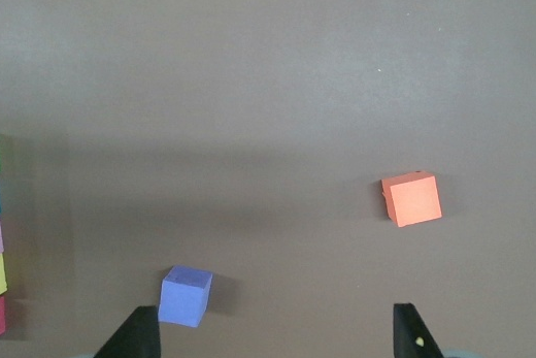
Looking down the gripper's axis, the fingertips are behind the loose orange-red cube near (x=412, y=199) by 37.0 cm.
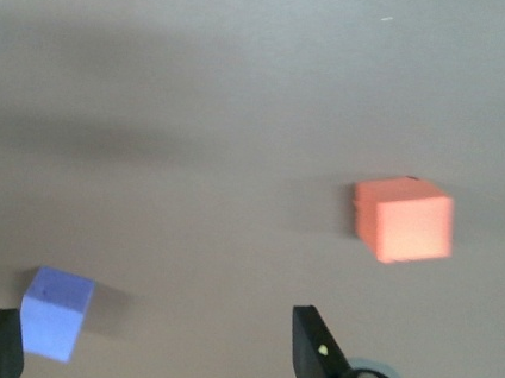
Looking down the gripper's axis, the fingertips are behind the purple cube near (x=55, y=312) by 26.6 cm.
